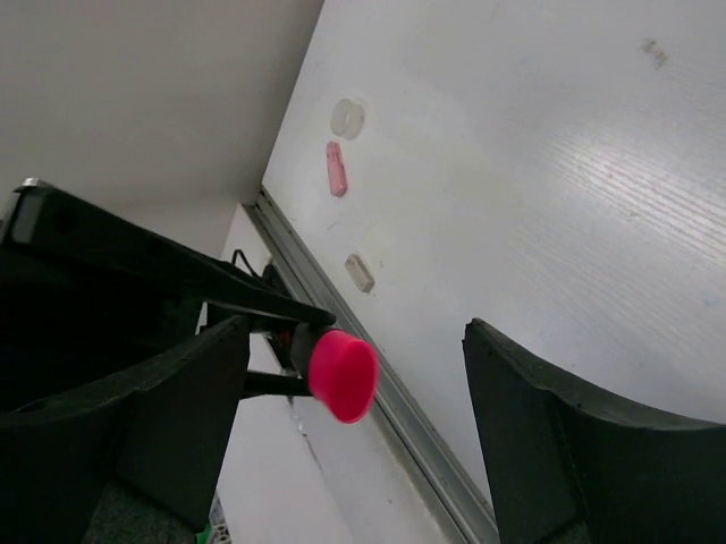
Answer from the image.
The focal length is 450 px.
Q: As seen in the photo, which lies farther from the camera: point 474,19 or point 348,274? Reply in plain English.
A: point 348,274
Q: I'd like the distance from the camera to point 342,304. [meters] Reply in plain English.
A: About 0.612 meters from the camera.
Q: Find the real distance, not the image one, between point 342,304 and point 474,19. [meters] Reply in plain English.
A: Around 0.375 meters, point to point.
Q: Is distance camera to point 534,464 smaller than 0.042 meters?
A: Nope
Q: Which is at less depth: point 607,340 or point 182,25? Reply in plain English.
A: Pretty sure it's point 607,340.
